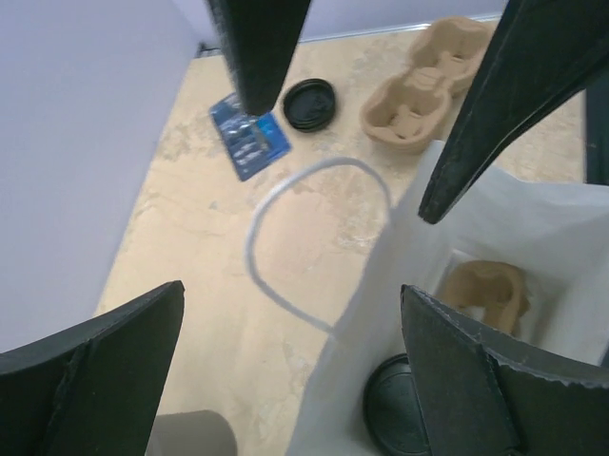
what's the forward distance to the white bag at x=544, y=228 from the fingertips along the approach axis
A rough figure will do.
75 mm
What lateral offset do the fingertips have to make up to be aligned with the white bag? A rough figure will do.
right 158 mm
